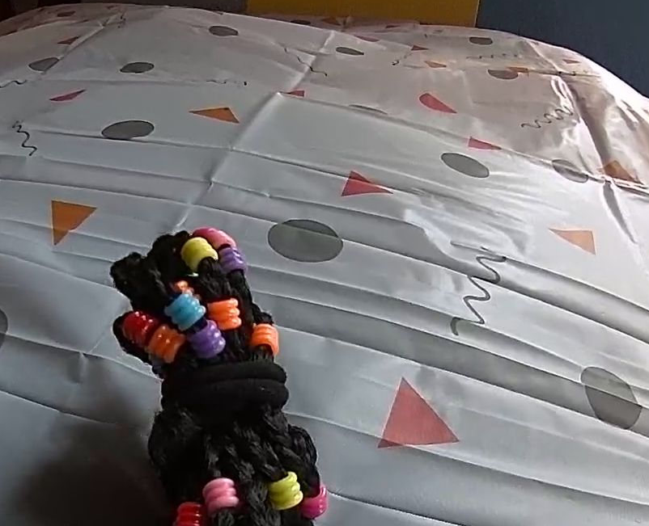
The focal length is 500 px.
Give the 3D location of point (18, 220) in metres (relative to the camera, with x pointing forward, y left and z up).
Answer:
(0.194, 0.134, 0.027)

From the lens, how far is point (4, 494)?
100 millimetres

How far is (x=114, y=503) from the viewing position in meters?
0.106

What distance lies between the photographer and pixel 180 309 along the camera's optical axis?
9.9cm

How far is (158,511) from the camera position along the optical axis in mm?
107

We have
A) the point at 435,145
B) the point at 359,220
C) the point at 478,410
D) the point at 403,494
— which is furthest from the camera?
the point at 435,145

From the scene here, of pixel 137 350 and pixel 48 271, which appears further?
pixel 48 271

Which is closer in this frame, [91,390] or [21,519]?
[21,519]

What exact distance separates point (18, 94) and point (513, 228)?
0.369 meters

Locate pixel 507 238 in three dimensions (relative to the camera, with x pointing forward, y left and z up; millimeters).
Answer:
(238, -91, 16)

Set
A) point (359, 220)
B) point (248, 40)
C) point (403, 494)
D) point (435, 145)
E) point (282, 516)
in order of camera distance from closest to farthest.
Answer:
point (282, 516)
point (403, 494)
point (359, 220)
point (435, 145)
point (248, 40)

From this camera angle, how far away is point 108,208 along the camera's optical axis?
0.682 ft

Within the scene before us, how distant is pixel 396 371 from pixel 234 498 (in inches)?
3.38

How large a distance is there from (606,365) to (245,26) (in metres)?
0.496

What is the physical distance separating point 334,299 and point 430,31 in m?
0.608

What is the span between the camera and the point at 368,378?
0.507 ft

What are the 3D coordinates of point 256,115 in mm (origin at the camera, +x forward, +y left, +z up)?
(309, 39, 97)

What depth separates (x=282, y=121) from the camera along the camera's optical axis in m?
0.305

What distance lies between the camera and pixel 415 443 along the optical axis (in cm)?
13.9

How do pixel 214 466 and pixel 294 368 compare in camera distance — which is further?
pixel 294 368

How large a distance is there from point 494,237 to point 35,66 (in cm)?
43.7

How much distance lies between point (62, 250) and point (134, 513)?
0.118 metres

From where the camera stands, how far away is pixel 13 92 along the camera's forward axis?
0.340 meters
